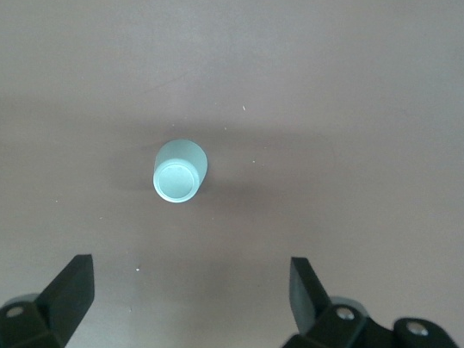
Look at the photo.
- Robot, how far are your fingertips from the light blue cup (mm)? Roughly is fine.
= 246
